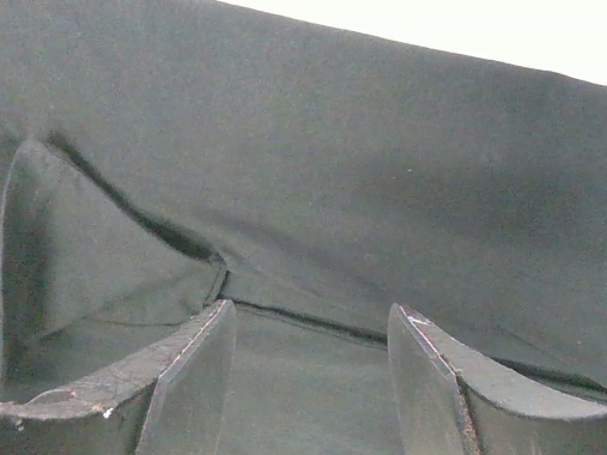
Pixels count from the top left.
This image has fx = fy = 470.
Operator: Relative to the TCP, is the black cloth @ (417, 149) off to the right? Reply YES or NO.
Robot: YES
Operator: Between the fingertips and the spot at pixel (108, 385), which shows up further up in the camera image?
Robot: the fingertips
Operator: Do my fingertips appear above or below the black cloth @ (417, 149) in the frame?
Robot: below
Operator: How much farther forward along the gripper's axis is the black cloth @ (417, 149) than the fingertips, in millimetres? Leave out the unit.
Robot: 78
